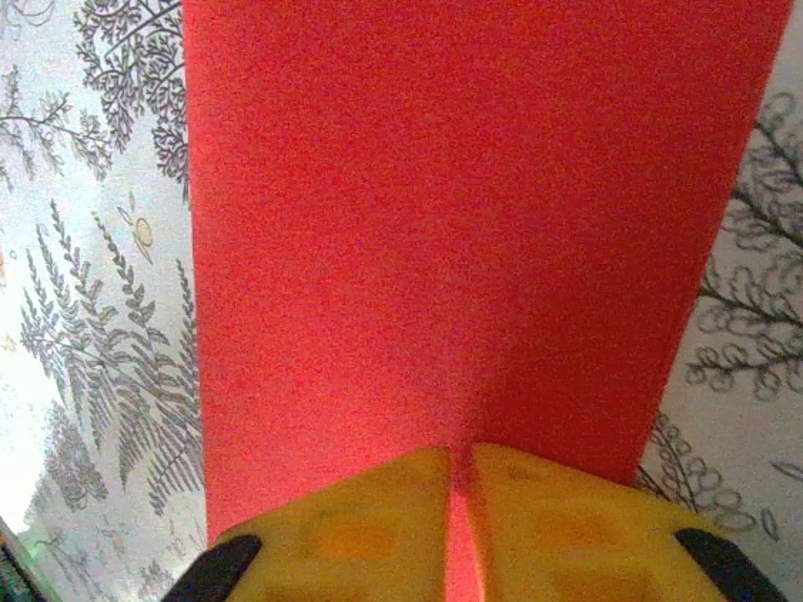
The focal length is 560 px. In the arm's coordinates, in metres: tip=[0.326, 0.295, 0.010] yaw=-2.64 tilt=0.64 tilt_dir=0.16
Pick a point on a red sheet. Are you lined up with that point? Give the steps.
Red sheet: pixel (471, 127)
Going straight down, the gripper lands at: (468, 470)
Offset right in the picture ≈ 0.003 m
Offset up in the picture ≈ 0.056 m
Picture right, in the arm's axes = (cos(yaw), sin(yaw)) = (cos(-2.64), sin(-2.64)) = (-0.877, -0.481)
Picture up, in the arm's axes = (-sin(yaw), cos(yaw)) = (0.481, -0.877)
Move = offset right × picture right + offset up × picture up = 0.003 × (-0.877, -0.481) + 0.056 × (0.481, -0.877) = (0.024, -0.051) m
Goal = tip + move = (0.326, 0.295) + (0.024, -0.051) = (0.350, 0.244) m
Distance to move = √(0.024² + (-0.051)²) = 0.056 m
Lined up (within 0.02 m)? 0.056 ≥ 0.02, so no
